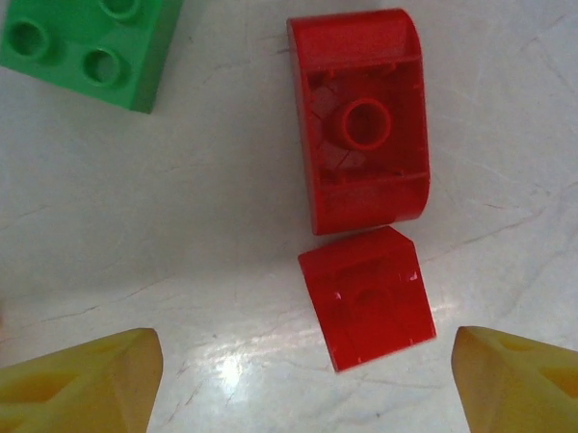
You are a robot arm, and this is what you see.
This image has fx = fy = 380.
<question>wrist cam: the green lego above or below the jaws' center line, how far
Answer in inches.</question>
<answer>Moving 3 in up aligns it.</answer>
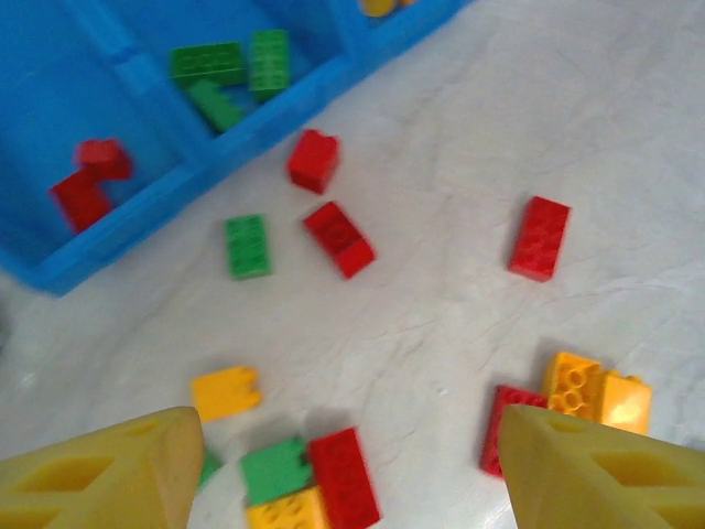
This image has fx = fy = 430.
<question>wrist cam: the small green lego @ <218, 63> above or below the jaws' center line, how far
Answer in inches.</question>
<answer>Moving 3 in up aligns it.</answer>
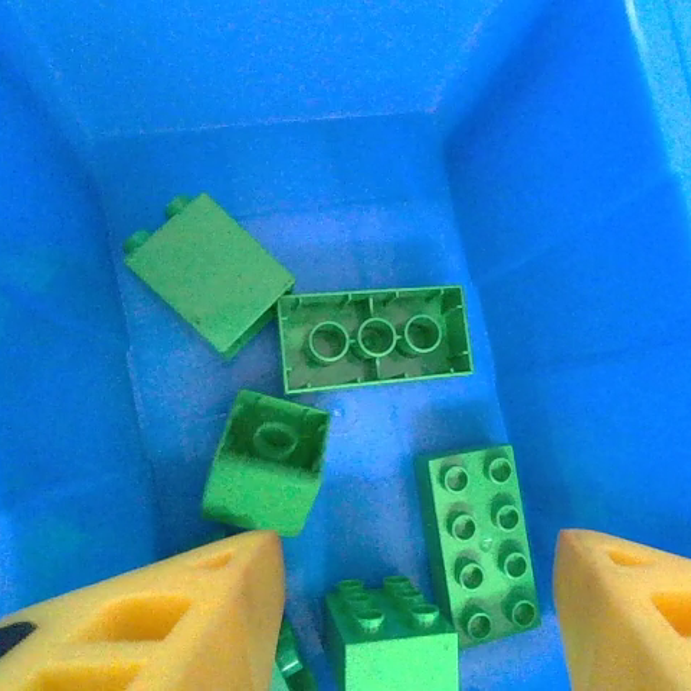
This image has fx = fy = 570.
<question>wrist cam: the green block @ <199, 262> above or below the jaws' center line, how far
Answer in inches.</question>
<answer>Moving 1 in up aligns it.</answer>
